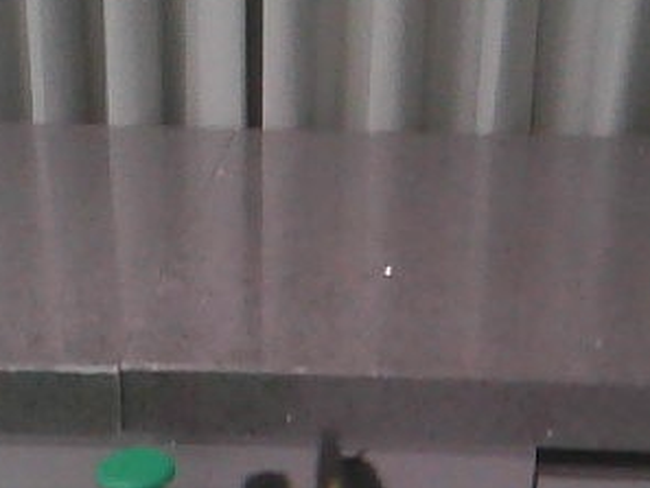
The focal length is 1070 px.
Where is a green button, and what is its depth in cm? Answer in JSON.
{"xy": [136, 473], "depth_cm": 50.1}
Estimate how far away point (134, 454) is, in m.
0.519
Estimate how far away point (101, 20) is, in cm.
115.4
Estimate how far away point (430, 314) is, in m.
0.646
